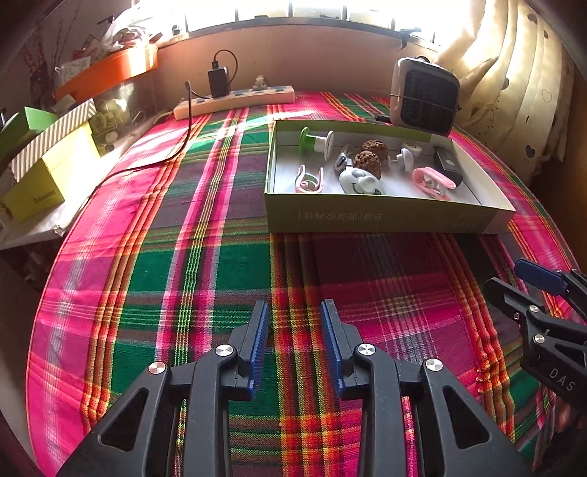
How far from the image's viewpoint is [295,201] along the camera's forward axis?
0.141 m

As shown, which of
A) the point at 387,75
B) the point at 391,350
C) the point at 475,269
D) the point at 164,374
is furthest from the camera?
the point at 387,75

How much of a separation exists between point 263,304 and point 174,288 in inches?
2.82

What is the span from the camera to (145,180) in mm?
226

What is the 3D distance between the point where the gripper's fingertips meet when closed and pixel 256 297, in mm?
23

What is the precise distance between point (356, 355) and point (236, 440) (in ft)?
0.260

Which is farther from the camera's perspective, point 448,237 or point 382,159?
point 382,159

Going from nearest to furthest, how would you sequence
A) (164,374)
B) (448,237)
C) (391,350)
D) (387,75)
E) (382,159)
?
(164,374) < (391,350) < (448,237) < (382,159) < (387,75)

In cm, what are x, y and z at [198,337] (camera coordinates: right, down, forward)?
(-5.6, 5.2, 11.9)

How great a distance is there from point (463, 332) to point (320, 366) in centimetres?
10.0

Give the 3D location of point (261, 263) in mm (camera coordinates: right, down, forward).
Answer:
(-21, 10, 151)

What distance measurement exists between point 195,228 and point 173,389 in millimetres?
136

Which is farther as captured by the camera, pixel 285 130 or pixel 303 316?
pixel 285 130

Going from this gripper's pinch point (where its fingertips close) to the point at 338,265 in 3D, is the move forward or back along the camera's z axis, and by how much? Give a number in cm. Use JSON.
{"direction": "forward", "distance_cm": 1.9}

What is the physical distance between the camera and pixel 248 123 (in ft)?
1.019

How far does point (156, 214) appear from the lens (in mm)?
185

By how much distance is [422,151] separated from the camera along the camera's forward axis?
0.245 m

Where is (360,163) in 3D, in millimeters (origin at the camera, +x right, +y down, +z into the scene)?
(60, -78, 188)

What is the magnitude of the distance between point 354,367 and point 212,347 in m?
0.082

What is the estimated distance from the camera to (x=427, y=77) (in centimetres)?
22.1

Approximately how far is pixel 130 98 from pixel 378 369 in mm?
639

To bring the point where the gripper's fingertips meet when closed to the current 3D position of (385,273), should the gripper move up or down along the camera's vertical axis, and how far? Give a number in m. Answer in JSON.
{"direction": "up", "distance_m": 0.018}

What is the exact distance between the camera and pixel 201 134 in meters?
0.298

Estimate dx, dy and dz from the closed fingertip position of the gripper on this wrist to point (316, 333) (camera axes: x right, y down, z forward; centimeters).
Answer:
(1.3, 1.3, -0.9)

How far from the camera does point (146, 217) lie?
184mm

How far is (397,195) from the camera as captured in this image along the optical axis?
0.639 ft

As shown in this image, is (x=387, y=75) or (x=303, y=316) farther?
(x=387, y=75)
